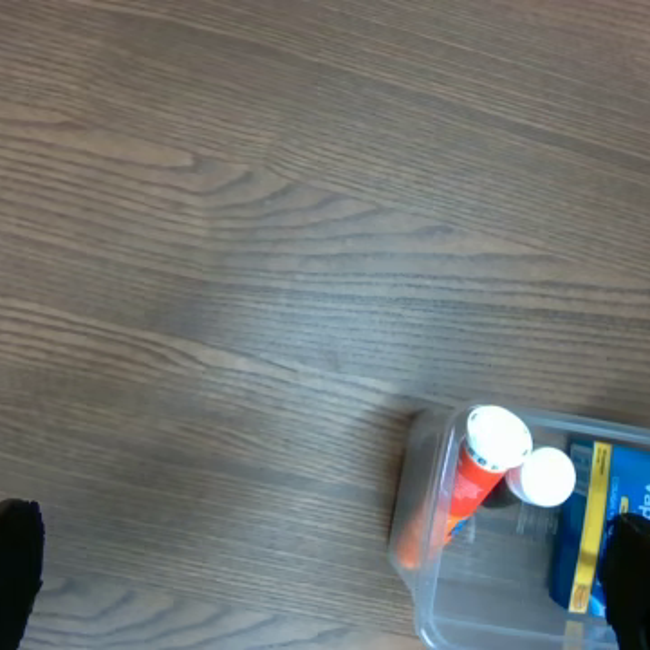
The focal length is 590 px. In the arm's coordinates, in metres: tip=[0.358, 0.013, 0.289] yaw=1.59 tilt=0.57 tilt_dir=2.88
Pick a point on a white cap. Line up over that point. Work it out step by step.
White cap: pixel (540, 481)
Going straight down, the gripper lands at: (239, 414)
Gap right in the picture ≈ 0.146 m
Gap up in the picture ≈ -0.026 m
Picture right, in the arm's axes = (cos(yaw), sin(yaw)) = (cos(1.59), sin(1.59)) = (-0.019, 1.000)
Picture up, in the arm's axes = (-sin(yaw), cos(yaw)) = (-1.000, -0.019)
Move = gap right · picture right + gap up · picture up = 0.146 · (-0.019, 1.000) + (-0.026) · (-1.000, -0.019) = (0.023, 0.146) m
New position = tip + move = (0.358, 0.013) + (0.023, 0.146) = (0.381, 0.159) m
Distance to move = √(0.023² + 0.146²) = 0.148 m
Already lined up (within 0.02 m)? 0.148 ≥ 0.02, so no
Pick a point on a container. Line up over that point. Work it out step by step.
Container: pixel (481, 580)
Going straight down, the gripper lands at: (239, 414)
Gap right in the picture ≈ 0.168 m
Gap up in the picture ≈ -0.114 m
Picture right, in the arm's axes = (cos(yaw), sin(yaw)) = (cos(1.59), sin(1.59)) = (-0.019, 1.000)
Picture up, in the arm's axes = (-sin(yaw), cos(yaw)) = (-1.000, -0.019)
Move = gap right · picture right + gap up · picture up = 0.168 · (-0.019, 1.000) + (-0.114) · (-1.000, -0.019) = (0.111, 0.170) m
New position = tip + move = (0.358, 0.013) + (0.111, 0.170) = (0.469, 0.183) m
Distance to move = √(0.111² + 0.170²) = 0.203 m
Already lined up (within 0.02 m)? 0.203 ≥ 0.02, so no
